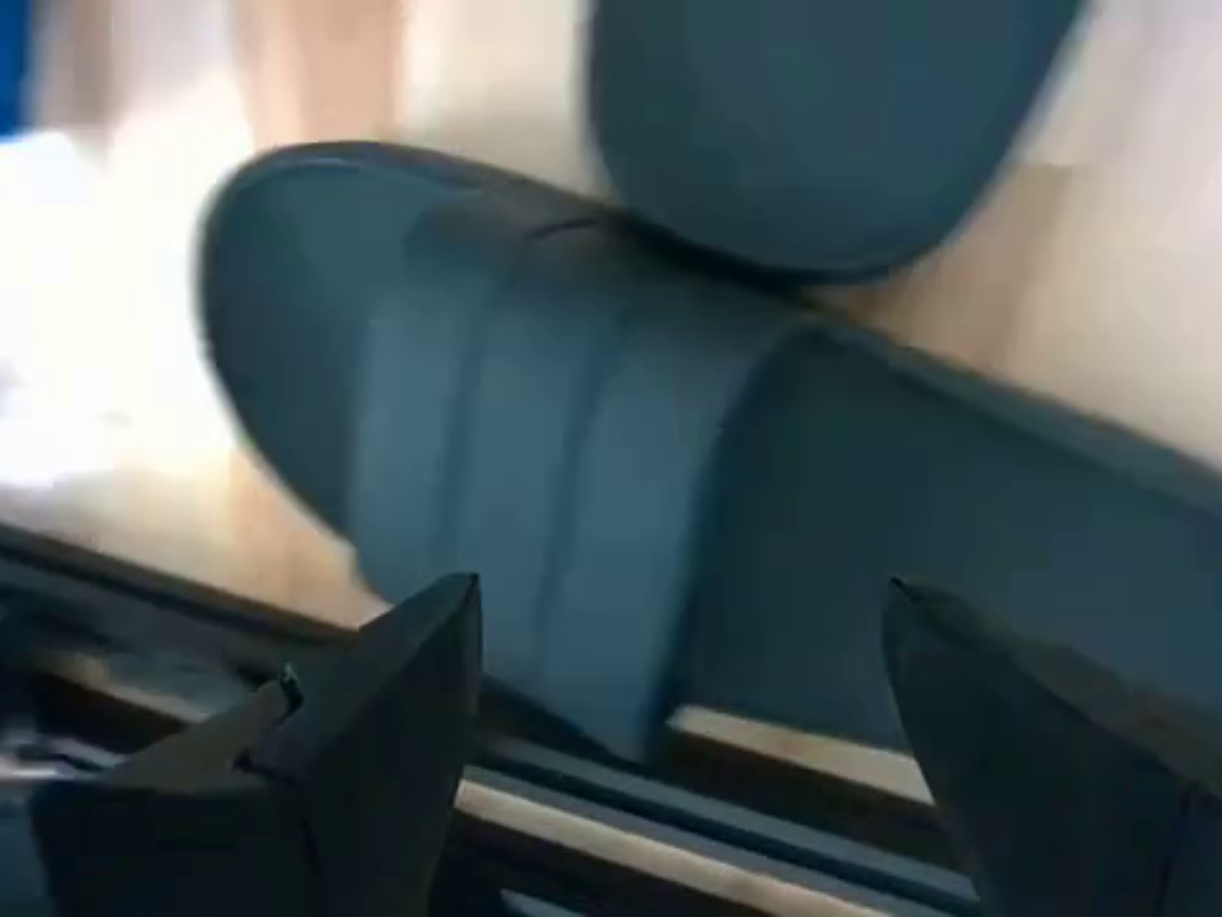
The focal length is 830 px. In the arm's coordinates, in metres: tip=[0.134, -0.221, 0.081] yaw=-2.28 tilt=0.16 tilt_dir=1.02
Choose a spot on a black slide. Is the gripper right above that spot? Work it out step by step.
Black slide: pixel (579, 421)
Where the gripper would land: (704, 492)
Offset right in the image: about -0.023 m
Offset up in the image: about 0.010 m
Image right, in the arm's axes = (cos(yaw), sin(yaw)) = (cos(-2.28), sin(-2.28)) = (-0.651, -0.759)
Image up, in the arm's axes = (-sin(yaw), cos(yaw)) = (0.759, -0.651)
Move = offset right * image right + offset up * image up = -0.023 * (-0.651, -0.759) + 0.010 * (0.759, -0.651) = (0.023, 0.011) m
Goal = tip + move = (0.134, -0.221) + (0.023, 0.011) = (0.157, -0.210) m
Length of the move = sqrt(0.023^2 + 0.011^2) = 0.025 m
Lined up (within 0.02 m)? 0.025 >= 0.02, so no
